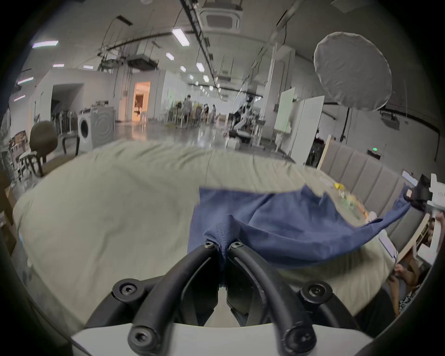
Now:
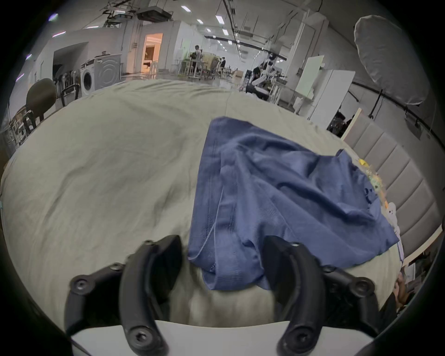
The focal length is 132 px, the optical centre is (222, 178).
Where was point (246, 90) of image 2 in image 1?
[229, 135]
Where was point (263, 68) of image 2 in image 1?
[242, 112]
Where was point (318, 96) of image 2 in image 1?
[295, 128]
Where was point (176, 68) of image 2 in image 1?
[164, 117]
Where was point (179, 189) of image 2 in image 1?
[180, 242]
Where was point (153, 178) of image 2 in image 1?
[165, 237]
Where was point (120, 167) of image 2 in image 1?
[144, 231]
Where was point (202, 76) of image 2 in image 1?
[189, 124]
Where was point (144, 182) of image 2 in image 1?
[161, 239]
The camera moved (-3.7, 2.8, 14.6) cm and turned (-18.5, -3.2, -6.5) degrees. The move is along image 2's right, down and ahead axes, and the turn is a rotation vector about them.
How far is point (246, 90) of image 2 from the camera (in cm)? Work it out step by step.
Same point in image 1: (229, 135)
Lens distortion: too large to triangulate
Estimated depth ~ 320.6 cm
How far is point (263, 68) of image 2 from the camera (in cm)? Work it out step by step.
Same point in image 1: (242, 112)
Lens distortion: too large to triangulate
Estimated depth ~ 278.4 cm
